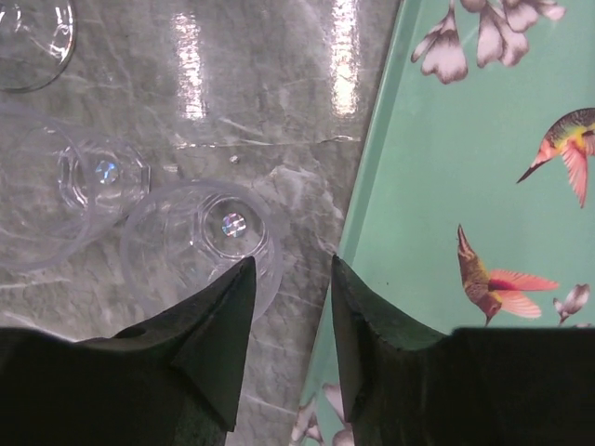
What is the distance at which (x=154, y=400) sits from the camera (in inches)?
2.26

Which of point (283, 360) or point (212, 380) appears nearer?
point (212, 380)

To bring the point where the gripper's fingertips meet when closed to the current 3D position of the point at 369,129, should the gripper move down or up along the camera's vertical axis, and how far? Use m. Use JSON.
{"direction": "up", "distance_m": 0.067}

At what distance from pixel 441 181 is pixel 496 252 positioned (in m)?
0.052

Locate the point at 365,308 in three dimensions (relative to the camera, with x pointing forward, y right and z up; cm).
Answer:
(9.1, 1.5, -2.2)

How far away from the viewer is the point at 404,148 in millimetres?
196

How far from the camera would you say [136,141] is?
20.3 centimetres

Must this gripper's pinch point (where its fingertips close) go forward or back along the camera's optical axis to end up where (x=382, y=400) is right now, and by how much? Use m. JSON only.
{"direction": "back", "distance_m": 0.092}

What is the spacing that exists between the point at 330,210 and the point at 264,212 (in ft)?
0.123

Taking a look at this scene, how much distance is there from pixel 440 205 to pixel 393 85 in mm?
70

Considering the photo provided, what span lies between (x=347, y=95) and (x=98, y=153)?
143 millimetres

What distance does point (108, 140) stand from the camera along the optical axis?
204mm

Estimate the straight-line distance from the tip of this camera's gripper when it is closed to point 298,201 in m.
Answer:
0.066

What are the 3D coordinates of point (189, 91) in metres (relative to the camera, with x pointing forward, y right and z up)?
(0.198, -0.063, 0.070)

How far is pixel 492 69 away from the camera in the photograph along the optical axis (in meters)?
0.188

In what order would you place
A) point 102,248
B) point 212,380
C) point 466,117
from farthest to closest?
point 102,248 → point 466,117 → point 212,380

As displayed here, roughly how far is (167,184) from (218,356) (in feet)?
0.470

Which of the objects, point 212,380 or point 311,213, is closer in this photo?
point 212,380

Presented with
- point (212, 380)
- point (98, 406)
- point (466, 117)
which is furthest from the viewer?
point (466, 117)

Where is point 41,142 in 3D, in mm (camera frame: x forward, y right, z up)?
(205, -149, 44)

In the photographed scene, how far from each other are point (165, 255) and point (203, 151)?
2.59 inches

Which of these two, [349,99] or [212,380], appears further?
[349,99]

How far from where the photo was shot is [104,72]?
7.76 inches

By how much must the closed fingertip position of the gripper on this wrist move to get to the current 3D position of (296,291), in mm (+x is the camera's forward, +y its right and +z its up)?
(69, 0, -23)

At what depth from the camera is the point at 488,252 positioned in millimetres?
205

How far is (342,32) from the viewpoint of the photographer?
19.0 centimetres

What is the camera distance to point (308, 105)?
0.198 metres
